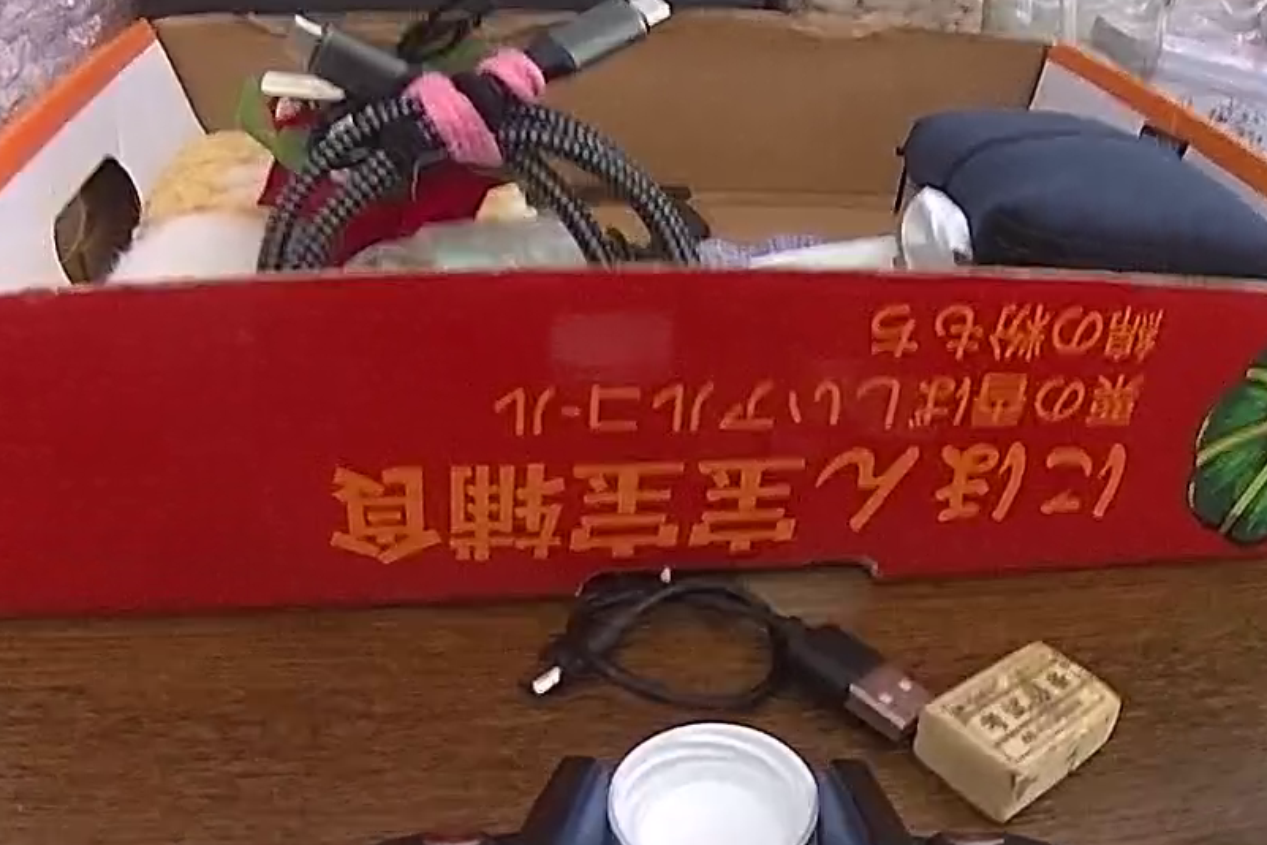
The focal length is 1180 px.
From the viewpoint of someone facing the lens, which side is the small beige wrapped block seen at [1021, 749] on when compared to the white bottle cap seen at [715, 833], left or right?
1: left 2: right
1
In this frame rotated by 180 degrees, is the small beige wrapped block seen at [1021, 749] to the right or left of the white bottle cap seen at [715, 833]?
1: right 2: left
2
